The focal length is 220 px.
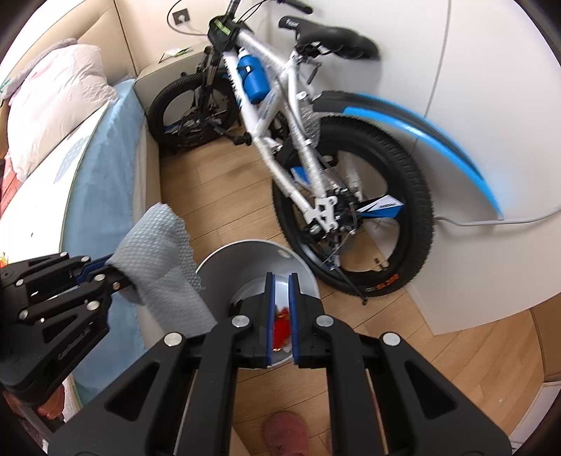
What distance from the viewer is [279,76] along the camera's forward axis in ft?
1.34

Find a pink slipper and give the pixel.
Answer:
(285,434)

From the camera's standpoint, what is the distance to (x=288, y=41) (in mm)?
496

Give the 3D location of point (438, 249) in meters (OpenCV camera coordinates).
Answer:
(0.350, 0.054, 0.382)

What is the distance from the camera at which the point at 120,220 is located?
1.100ft

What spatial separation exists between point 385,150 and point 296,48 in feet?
0.91

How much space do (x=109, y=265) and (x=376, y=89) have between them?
1.629ft

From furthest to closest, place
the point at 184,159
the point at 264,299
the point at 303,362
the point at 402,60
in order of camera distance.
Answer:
the point at 184,159, the point at 402,60, the point at 264,299, the point at 303,362

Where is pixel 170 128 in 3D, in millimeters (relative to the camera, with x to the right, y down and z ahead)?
(-498, -438, 817)

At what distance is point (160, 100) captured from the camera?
637 mm

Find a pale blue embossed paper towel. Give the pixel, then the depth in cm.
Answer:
[157,252], 14.3 cm

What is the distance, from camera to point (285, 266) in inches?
17.48

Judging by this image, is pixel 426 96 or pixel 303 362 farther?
pixel 426 96

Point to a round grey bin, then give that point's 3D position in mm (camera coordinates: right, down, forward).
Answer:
(245,247), at (-64, 40, 397)

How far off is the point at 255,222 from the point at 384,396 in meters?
0.71

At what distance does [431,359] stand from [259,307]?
0.69 metres

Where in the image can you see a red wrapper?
(281, 324)

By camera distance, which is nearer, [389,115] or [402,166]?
[389,115]

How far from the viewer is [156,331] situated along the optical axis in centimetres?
29.8

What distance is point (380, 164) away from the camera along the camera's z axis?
0.35 metres

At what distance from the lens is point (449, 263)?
357 mm

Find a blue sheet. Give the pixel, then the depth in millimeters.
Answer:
[101, 168], 315 millimeters
